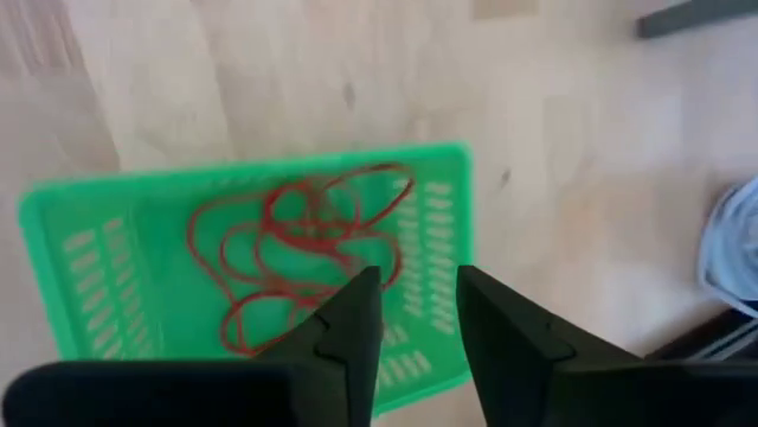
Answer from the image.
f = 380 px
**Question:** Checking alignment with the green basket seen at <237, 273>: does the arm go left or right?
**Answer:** left

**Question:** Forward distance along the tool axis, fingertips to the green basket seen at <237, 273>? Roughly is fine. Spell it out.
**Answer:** three inches

